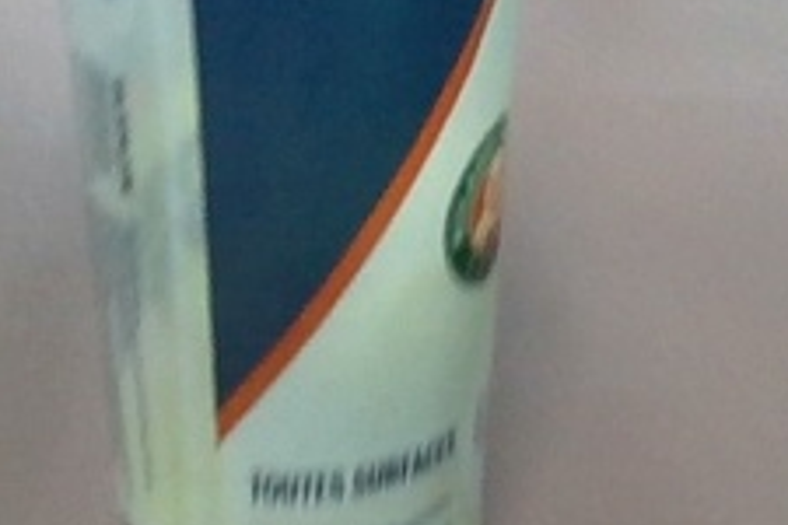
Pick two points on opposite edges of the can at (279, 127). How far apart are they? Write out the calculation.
Real size ~ 6.8 cm
Edge pixels: (78, 127), (509, 127)
Apparent size = 509 - 78 = 431 px
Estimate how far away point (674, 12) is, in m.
0.623
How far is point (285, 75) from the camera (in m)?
0.191
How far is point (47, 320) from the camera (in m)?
0.398
